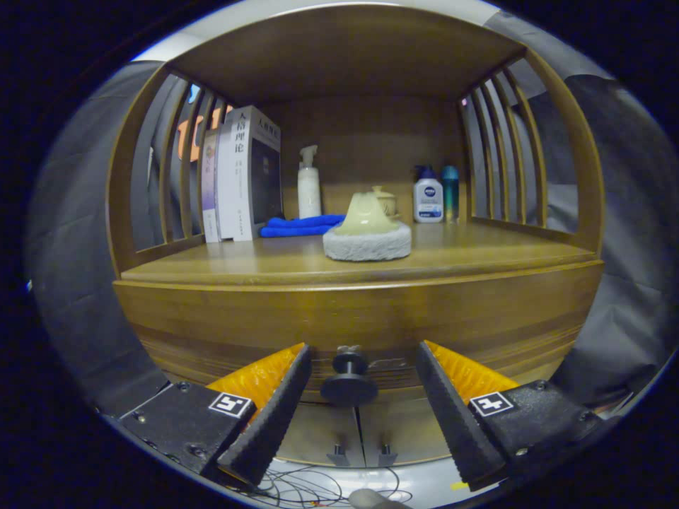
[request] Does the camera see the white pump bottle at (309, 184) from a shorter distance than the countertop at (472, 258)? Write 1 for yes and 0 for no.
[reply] 0
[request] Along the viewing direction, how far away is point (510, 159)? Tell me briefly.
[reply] I'd say 27.8 cm.
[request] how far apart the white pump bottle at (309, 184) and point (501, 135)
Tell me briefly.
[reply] Approximately 39.1 cm.
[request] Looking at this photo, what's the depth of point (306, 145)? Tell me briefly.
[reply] 46.2 cm, roughly.
